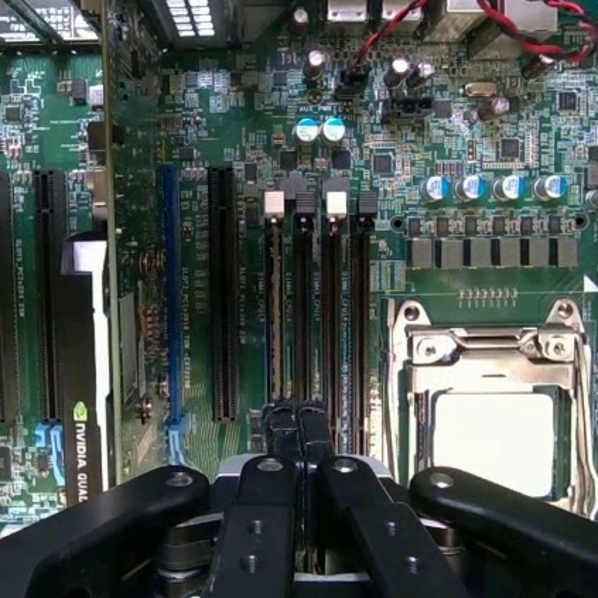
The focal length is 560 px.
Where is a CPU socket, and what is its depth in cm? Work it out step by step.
Location: (491, 407)
Edge pixels: (389, 409), (588, 407)
Span in the image = sqrt((588 - 389)^2 + (409 - 407)^2) = 199 px
True span ≈ 7.3 cm
Depth = focal length * true span / span in the image = 560 * 7.3 / 199 = 20.5 cm
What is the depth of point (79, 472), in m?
0.135
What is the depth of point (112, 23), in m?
0.132
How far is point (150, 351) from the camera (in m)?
0.164
